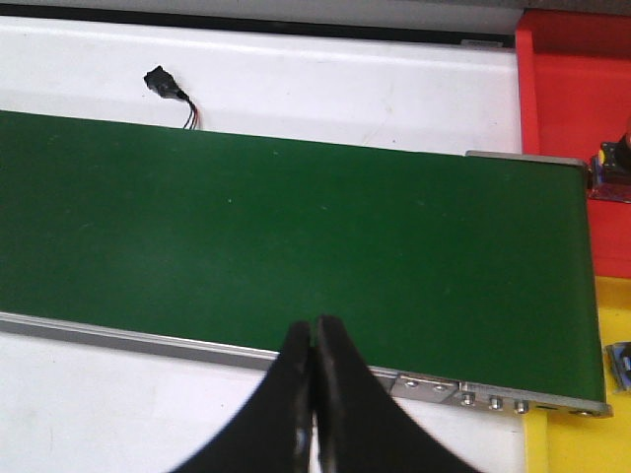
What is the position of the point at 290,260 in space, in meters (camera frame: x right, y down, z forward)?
(-0.014, 0.022, 0.303)

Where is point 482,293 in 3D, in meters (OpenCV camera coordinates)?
(0.101, 0.040, 0.288)

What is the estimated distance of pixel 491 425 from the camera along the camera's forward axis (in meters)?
0.320

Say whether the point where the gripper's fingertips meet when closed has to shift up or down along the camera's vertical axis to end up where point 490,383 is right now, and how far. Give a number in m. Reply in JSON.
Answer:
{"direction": "down", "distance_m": 0.054}

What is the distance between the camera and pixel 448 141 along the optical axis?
418 millimetres

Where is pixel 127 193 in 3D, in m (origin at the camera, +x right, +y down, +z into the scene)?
(-0.125, -0.021, 0.329)

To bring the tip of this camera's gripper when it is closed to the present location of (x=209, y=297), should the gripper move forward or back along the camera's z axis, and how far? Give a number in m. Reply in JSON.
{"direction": "forward", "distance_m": 0.178}

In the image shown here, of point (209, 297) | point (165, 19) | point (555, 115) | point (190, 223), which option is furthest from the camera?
point (165, 19)

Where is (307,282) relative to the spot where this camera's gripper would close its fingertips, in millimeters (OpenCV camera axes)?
(-6, 3, 179)

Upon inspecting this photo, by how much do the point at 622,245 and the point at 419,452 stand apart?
0.374 meters

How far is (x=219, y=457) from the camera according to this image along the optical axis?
63 mm

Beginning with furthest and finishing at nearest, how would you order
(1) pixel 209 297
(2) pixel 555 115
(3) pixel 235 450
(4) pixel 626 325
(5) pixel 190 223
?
(2) pixel 555 115
(4) pixel 626 325
(5) pixel 190 223
(1) pixel 209 297
(3) pixel 235 450

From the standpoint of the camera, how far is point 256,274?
300 millimetres

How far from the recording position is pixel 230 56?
18.65 inches

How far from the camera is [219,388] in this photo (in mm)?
338

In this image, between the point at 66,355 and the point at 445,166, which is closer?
the point at 445,166

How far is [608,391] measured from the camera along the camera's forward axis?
1.060ft

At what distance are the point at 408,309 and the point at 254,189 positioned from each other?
0.416 feet

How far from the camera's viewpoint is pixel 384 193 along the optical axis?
1.050ft

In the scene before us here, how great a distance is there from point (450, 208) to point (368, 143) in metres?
0.130

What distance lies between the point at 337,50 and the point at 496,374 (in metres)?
0.332

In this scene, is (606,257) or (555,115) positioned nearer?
(606,257)

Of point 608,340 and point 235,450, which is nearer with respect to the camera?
point 235,450

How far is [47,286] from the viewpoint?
0.303 meters

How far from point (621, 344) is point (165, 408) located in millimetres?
303

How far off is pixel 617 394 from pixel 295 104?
33.3 cm

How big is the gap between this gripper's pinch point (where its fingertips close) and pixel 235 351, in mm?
176
